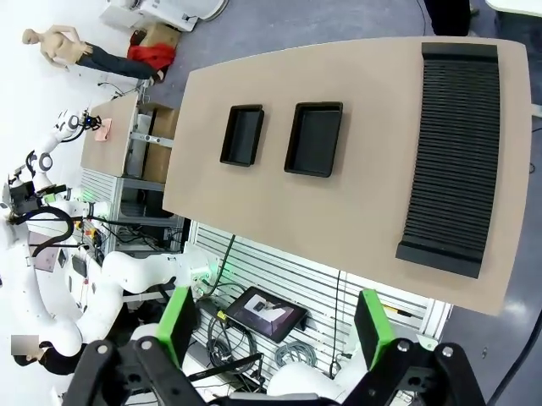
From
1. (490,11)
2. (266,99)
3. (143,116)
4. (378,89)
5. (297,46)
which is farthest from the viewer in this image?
(143,116)

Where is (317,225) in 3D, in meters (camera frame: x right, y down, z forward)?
(0.116, 0.036, 0.751)

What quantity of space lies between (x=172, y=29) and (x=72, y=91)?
4.485 ft

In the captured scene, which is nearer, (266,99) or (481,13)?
(266,99)

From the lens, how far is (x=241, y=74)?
0.964 metres

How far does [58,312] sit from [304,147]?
11.482 feet

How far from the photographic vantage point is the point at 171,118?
7.226 feet

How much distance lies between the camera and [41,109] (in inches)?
100.20

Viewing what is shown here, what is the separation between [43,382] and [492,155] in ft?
13.474

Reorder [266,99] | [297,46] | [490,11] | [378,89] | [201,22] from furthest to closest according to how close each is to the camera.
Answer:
[201,22] → [297,46] → [490,11] → [266,99] → [378,89]

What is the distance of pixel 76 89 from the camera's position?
9.250 feet

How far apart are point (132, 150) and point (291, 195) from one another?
7.257ft

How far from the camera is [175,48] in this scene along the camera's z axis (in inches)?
116.68

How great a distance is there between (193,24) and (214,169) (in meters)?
2.605

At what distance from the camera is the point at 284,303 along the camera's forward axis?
3.107ft

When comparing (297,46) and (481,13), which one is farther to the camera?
(297,46)

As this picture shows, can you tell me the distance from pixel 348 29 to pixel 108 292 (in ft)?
6.360

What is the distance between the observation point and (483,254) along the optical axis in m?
0.480

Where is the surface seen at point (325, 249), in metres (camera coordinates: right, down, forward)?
(0.135, 0.096, 0.731)

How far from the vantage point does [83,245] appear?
2.196m

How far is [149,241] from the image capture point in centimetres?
253.8

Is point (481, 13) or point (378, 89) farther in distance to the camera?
point (481, 13)

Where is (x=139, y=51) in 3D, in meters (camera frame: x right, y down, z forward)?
(-1.416, -1.726, 2.733)
